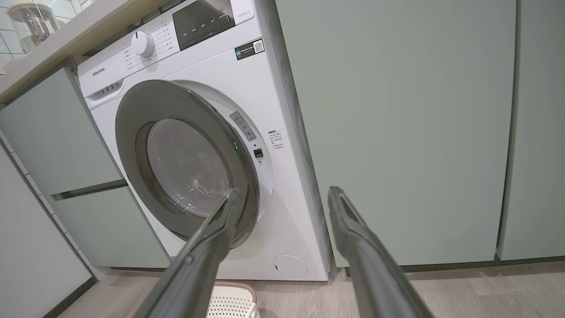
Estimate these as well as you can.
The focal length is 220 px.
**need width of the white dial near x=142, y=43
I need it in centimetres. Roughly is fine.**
6 centimetres.

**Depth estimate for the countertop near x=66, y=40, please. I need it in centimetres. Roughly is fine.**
55 centimetres.

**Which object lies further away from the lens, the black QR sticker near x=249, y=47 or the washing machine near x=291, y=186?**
The washing machine.

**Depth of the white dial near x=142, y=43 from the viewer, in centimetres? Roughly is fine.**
50 centimetres.

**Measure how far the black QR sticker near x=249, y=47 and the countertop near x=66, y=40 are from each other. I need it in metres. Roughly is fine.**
0.53 metres.

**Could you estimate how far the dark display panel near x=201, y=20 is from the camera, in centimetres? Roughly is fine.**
48 centimetres.

